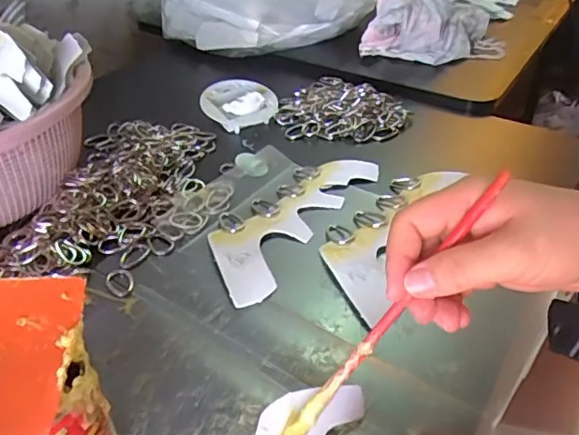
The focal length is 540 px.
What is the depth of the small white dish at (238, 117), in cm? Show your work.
Edge pixels: (199, 106), (278, 106)
True size ~ 9.1 cm
Size in pixels = 278 - 199 = 79 px
Depth = focal length * true size / size in pixels = 540 * 9.1 / 79 = 62.2 cm
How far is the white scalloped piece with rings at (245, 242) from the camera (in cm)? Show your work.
Edge pixels: (218, 269), (379, 171)
True size ~ 16.6 cm
Size in pixels = sqrt((379 - 218)**2 + (269 - 171)**2) = 188 px
Depth = focal length * true size / size in pixels = 540 * 16.6 / 188 = 47.7 cm
